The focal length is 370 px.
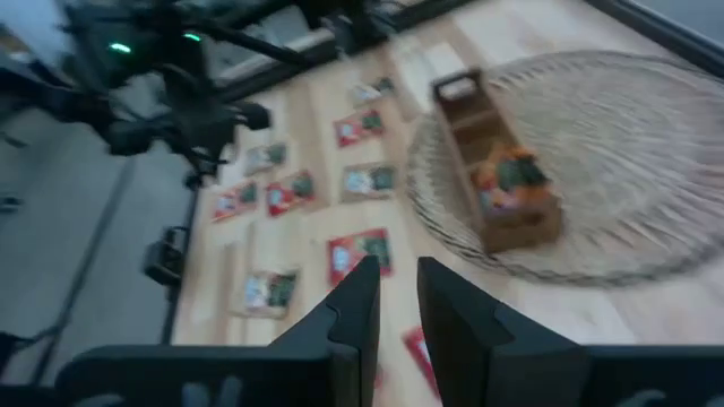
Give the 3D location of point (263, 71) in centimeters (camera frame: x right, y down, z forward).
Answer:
(-22.3, -29.9, 81.7)

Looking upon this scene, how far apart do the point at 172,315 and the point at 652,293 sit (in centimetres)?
53.3

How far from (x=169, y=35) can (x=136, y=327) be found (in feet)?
5.503

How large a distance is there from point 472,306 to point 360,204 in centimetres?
42.3

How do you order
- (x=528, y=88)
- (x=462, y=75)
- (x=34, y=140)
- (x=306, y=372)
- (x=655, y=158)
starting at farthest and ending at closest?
(x=34, y=140), (x=528, y=88), (x=462, y=75), (x=655, y=158), (x=306, y=372)

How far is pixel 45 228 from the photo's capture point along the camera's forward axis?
2.495 meters

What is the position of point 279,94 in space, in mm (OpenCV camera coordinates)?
(-172, -232, 763)

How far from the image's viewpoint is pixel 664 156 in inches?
15.16

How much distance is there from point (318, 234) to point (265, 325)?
0.425ft

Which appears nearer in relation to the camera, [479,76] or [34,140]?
[479,76]

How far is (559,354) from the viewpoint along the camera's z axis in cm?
4.2

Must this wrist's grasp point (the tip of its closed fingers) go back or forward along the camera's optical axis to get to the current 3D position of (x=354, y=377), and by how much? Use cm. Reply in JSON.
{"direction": "back", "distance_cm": 5.6}

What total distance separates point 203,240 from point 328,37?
1.747 feet

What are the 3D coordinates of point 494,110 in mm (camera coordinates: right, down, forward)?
(163, -118, 451)

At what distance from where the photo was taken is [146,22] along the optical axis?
1.224 feet

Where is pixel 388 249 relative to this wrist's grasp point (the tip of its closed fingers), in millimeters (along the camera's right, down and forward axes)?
(20, 33, 324)

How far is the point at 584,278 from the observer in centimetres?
34.0

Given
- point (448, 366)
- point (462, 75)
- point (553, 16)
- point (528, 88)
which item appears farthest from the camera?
point (553, 16)

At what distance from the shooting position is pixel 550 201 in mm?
327

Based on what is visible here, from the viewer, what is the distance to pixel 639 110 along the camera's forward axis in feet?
1.417

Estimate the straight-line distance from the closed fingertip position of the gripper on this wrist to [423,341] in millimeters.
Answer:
273

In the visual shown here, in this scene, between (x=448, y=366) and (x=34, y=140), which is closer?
(x=448, y=366)

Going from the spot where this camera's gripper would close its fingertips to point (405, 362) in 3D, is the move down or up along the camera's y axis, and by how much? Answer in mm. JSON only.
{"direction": "down", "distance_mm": 130}

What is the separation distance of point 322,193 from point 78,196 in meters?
2.902

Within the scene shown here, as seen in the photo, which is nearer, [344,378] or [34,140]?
[344,378]

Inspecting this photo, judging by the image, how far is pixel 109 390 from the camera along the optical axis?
0.037 m

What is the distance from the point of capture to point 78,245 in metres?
2.233
